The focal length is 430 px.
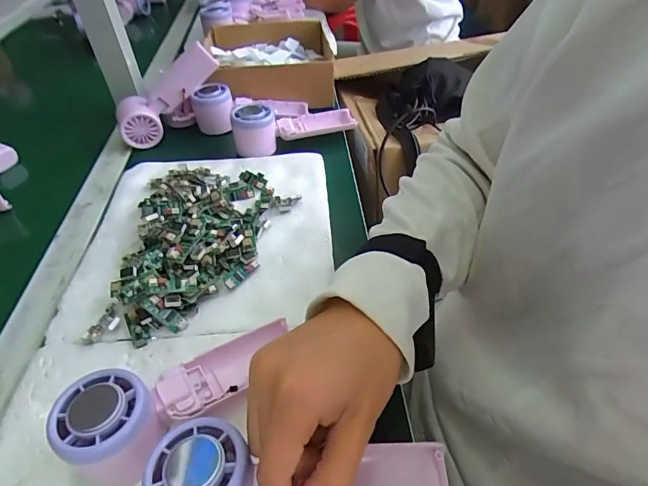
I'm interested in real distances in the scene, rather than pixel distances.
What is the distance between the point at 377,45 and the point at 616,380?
0.981 metres

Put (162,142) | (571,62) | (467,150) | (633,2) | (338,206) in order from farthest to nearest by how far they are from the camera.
(162,142)
(338,206)
(467,150)
(571,62)
(633,2)

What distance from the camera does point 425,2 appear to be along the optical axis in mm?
937

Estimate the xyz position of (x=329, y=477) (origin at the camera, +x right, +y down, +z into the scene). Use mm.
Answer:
(3, 118, 217)

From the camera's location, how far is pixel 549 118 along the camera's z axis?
9.17 inches

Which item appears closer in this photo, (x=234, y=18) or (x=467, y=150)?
(x=467, y=150)

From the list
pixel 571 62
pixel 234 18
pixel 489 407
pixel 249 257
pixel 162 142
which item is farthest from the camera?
pixel 234 18

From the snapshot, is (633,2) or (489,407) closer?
(633,2)

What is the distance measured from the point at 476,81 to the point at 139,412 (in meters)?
0.342

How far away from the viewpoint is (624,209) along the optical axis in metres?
0.206

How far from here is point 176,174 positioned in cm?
52.5

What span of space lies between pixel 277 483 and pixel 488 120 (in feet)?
0.940

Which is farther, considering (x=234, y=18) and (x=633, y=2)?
(x=234, y=18)

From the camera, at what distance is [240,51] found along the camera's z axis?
0.699m

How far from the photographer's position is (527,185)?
0.259 m

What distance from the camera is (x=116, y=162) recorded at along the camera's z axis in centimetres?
57.5

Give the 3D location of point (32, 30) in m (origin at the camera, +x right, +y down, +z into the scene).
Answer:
(-0.688, -0.501, 1.029)

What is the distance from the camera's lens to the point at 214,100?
1.936 ft

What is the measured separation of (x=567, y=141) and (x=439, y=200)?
4.75 inches

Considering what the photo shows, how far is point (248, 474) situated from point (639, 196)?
0.239 m

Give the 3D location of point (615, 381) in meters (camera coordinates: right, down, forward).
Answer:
(0.142, 0.068, 0.210)

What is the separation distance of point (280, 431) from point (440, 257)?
174 millimetres

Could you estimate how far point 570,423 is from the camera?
24.0cm
